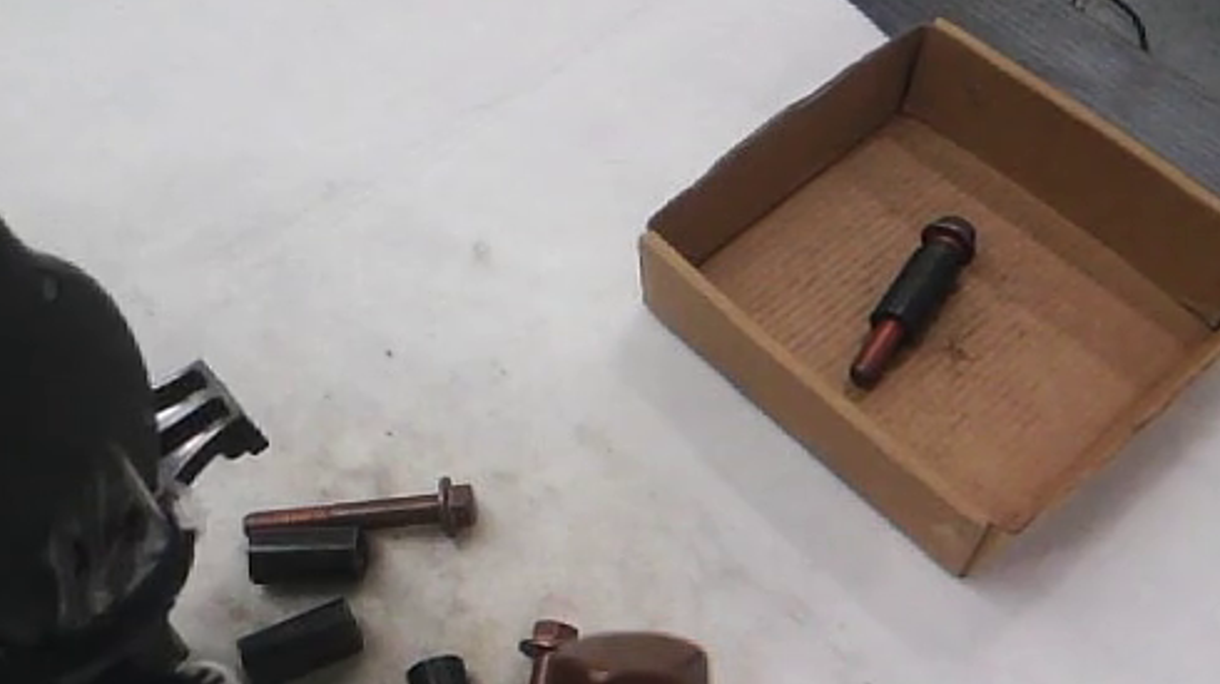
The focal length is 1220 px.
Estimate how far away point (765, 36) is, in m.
0.51
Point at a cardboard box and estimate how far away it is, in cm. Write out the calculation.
Position in the image: (1116, 279)
Edge pixels: (802, 440), (1092, 112)
Span in the image = √((1092 - 802)² + (440 - 112)²) = 438 px
Actual span ≈ 15.9 cm
Depth = focal length · actual span / span in the image = 1220 · 15.9 / 438 = 44.3 cm
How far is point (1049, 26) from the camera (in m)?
0.51
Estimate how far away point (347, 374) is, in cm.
43.0
